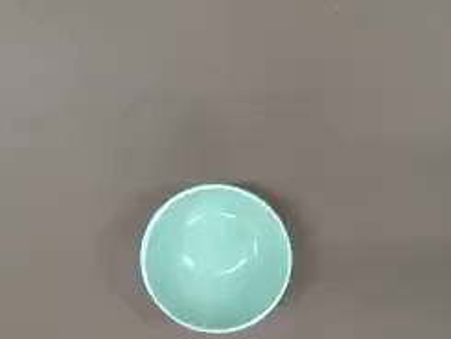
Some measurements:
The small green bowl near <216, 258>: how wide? Roughly 125 millimetres.
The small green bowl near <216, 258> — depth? It's 612 millimetres away.
